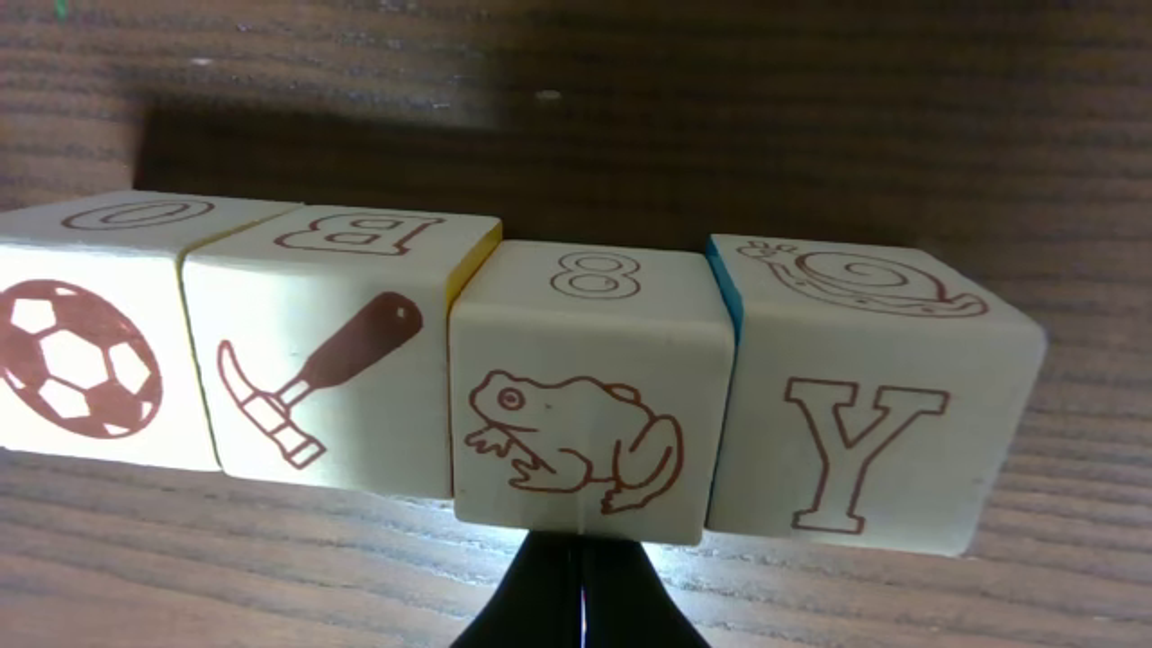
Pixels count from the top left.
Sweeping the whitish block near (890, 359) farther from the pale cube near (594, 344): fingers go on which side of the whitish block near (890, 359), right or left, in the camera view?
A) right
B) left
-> B
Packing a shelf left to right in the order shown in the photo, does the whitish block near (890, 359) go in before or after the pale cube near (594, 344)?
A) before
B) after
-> B
